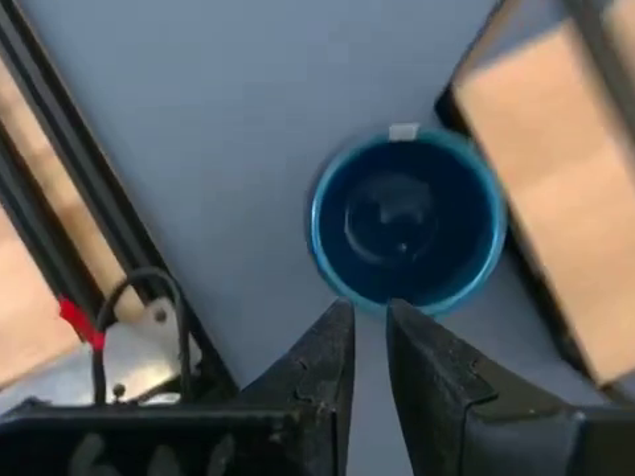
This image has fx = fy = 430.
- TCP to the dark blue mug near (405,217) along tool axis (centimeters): 18.1
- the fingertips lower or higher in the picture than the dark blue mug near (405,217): lower
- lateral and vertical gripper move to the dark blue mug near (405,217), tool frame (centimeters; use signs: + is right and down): [3.9, 2.8]
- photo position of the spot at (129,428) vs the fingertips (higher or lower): lower
